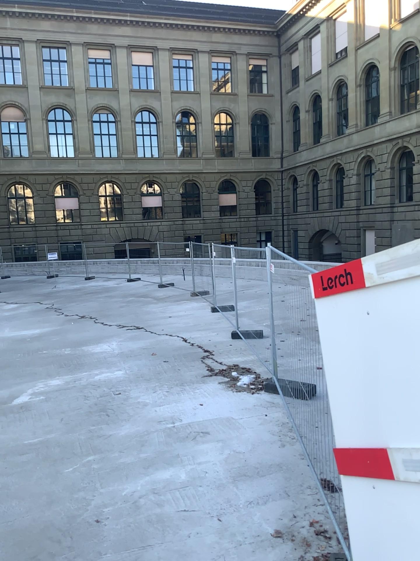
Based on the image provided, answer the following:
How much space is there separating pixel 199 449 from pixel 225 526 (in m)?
1.16

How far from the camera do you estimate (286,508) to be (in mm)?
3799

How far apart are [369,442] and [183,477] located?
239 centimetres

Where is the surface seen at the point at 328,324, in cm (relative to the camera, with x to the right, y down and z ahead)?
(69, 29, 268)

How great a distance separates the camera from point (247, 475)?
14.0 feet

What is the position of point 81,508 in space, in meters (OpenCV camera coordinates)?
(-1.07, 1.96, 3.88)

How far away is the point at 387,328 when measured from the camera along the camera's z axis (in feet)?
7.25

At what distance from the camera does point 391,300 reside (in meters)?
2.18

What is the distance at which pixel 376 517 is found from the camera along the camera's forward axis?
7.74 feet

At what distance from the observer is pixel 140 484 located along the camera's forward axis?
165 inches

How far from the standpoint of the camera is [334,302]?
8.49ft

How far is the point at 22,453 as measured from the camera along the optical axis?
4.73 m

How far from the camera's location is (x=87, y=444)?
4883 millimetres

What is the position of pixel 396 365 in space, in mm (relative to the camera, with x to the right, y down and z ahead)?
(876, 429, 2170)
